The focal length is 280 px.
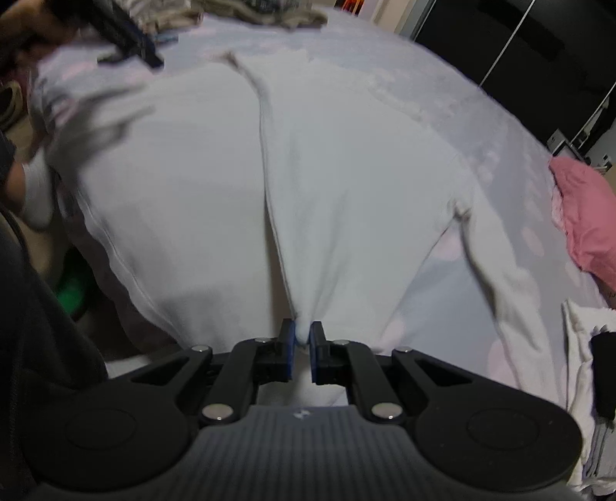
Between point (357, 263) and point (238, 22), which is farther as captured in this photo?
point (238, 22)

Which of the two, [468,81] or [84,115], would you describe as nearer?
[84,115]

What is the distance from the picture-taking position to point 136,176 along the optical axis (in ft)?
0.80

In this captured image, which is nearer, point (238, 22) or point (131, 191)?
point (131, 191)

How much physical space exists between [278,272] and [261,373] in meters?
0.14

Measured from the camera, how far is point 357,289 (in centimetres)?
24.1

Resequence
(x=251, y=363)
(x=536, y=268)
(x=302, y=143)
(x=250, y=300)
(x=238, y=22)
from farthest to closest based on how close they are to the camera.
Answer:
(x=238, y=22)
(x=536, y=268)
(x=302, y=143)
(x=250, y=300)
(x=251, y=363)

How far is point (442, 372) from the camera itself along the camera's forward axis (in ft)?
0.24

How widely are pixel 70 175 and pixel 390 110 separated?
514 millimetres

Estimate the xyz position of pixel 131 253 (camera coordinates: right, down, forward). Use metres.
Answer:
(-0.149, -0.002, 0.220)

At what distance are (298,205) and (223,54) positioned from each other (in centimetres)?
39.8

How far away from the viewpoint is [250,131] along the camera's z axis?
313mm

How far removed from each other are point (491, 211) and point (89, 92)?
0.66 meters

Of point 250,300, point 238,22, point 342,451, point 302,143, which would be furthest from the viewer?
point 238,22

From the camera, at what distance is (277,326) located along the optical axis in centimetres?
20.9

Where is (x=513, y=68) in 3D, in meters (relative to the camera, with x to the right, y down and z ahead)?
(1.714, -1.527, 1.486)

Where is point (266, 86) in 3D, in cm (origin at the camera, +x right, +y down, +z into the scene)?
(-5.4, -25.4, 37.5)

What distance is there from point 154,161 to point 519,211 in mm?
623

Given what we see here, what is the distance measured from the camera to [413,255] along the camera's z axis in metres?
0.28

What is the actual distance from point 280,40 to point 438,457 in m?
0.76

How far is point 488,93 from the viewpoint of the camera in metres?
1.78

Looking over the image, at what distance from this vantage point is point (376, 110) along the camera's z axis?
17.61 inches

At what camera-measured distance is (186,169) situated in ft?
0.85
